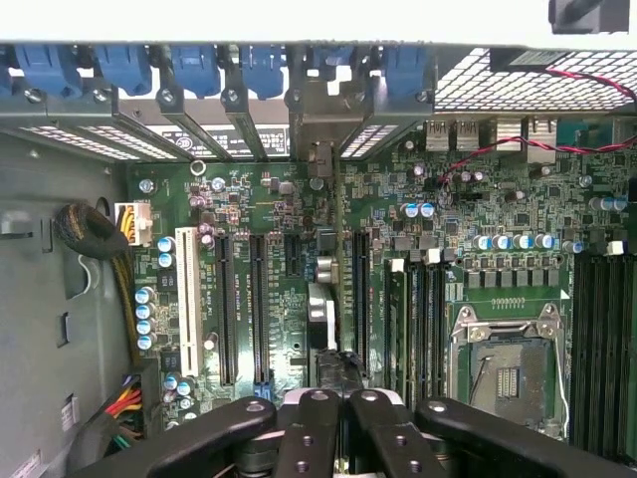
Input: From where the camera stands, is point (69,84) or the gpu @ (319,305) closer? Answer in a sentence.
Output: Comparing how far point (69,84) and the gpu @ (319,305) are from the camera, the nearer is point (69,84).
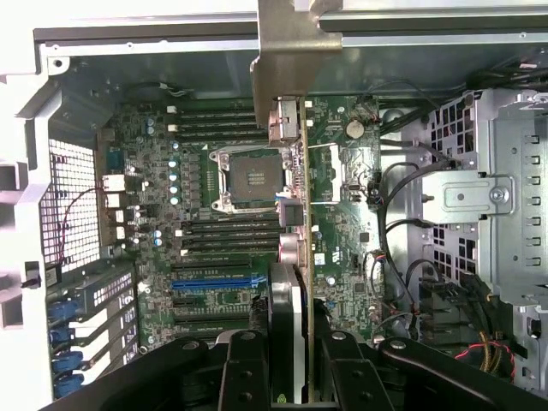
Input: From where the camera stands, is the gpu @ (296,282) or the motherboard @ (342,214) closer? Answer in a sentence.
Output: Comparing how far the gpu @ (296,282) and the motherboard @ (342,214) are from the camera, the nearer is the gpu.
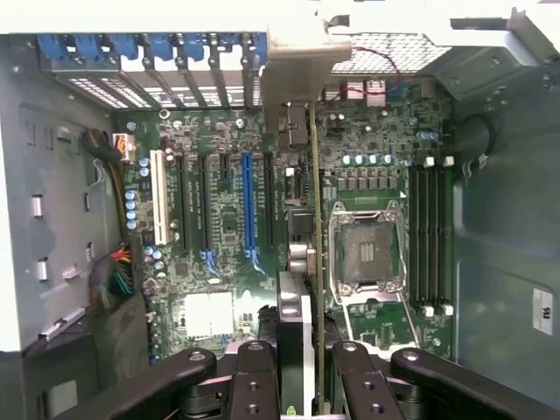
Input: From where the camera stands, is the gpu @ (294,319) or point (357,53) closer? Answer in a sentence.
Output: Comparing how far the gpu @ (294,319) and point (357,53) are from the camera, the nearer is the gpu @ (294,319).
